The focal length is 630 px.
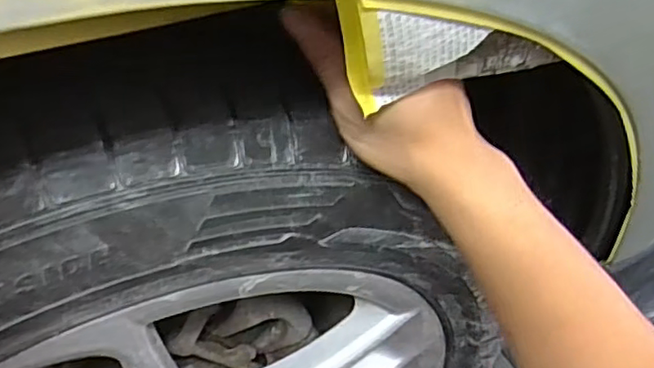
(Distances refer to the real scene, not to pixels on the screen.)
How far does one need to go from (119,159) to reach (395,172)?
0.457ft

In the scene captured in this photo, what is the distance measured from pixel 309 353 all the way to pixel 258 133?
24.4 centimetres

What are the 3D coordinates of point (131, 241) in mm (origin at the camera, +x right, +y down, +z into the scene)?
(-93, 28, 304)

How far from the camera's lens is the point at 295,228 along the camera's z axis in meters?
0.35

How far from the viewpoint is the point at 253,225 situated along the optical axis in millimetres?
337

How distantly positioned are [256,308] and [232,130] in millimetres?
241

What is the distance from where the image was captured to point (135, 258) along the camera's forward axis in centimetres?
30.9

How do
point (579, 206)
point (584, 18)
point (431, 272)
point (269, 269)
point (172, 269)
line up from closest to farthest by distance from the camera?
point (584, 18)
point (172, 269)
point (269, 269)
point (431, 272)
point (579, 206)

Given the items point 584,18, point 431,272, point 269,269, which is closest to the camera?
point 584,18

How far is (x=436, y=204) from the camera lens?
0.34 metres

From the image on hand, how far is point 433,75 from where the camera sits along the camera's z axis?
30.7 cm

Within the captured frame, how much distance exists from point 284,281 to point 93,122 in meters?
0.15

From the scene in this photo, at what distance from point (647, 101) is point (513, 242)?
0.503 ft

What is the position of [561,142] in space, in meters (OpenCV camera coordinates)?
(0.236, -0.042, 0.625)

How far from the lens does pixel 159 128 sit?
0.30 meters

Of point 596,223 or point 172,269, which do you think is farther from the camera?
point 596,223

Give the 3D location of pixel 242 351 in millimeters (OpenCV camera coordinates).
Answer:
(-72, 143, 542)

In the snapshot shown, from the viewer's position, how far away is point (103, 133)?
11.53 inches

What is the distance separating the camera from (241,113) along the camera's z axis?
0.32 meters

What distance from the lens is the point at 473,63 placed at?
12.17 inches

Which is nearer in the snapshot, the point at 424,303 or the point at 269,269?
the point at 269,269

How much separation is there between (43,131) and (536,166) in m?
0.55

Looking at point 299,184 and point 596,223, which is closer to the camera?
point 299,184
